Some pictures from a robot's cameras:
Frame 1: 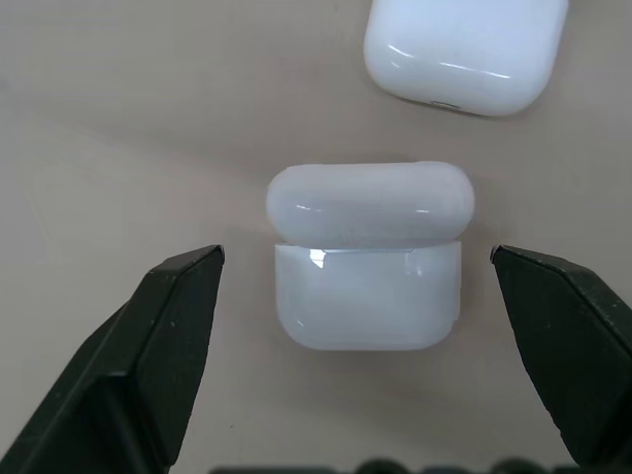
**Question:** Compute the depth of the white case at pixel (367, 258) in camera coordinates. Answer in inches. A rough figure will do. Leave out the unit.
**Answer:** 4

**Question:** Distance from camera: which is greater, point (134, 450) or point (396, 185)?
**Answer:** point (396, 185)

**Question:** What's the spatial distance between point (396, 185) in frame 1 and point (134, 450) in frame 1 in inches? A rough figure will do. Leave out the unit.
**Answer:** 3

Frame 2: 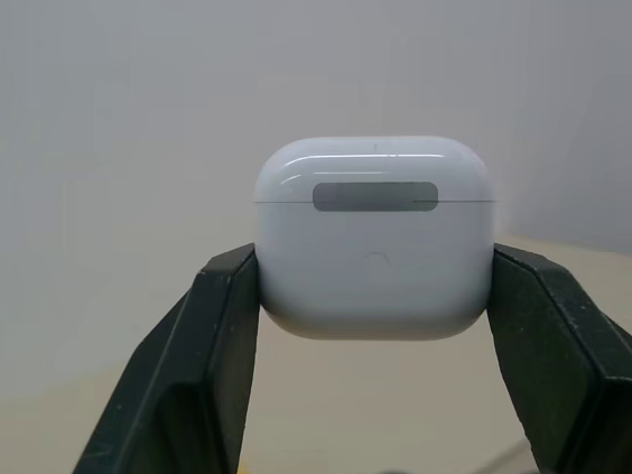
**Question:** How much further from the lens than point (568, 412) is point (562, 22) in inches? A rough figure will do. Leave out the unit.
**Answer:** 28

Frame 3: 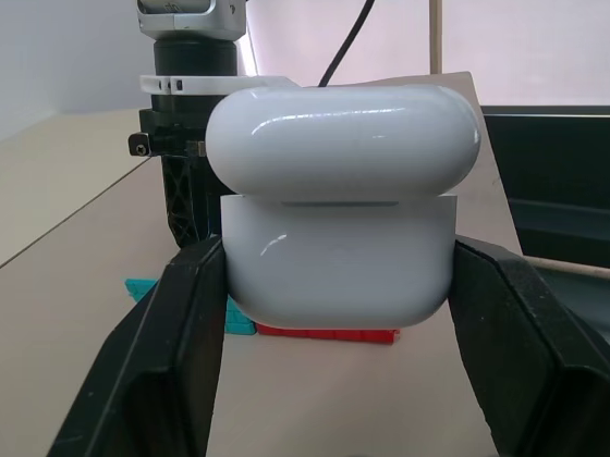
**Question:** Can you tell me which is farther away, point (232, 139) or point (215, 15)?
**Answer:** point (215, 15)

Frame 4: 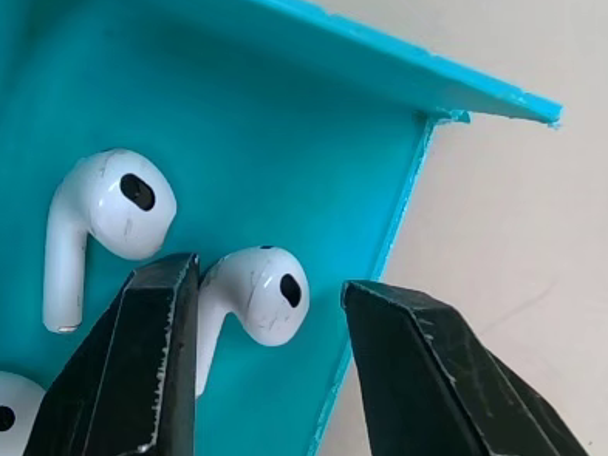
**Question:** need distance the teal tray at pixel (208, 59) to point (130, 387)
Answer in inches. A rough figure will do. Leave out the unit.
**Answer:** 2

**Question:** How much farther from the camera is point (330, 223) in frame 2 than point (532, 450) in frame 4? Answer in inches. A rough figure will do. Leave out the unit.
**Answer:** 1

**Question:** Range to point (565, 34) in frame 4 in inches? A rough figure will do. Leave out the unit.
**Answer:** 5

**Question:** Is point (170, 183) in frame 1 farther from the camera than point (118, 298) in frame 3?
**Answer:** No

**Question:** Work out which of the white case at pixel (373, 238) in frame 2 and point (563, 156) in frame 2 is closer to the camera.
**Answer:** white case at pixel (373, 238) in frame 2

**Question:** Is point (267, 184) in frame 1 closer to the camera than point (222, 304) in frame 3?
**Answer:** No

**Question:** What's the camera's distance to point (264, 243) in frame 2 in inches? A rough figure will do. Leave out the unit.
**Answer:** 4

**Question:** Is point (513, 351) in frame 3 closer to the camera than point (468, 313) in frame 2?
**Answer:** Yes

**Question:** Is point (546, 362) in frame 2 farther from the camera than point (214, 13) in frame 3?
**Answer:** No

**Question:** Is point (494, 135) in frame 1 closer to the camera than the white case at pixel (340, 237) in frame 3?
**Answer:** No

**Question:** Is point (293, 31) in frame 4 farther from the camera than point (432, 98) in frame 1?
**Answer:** No

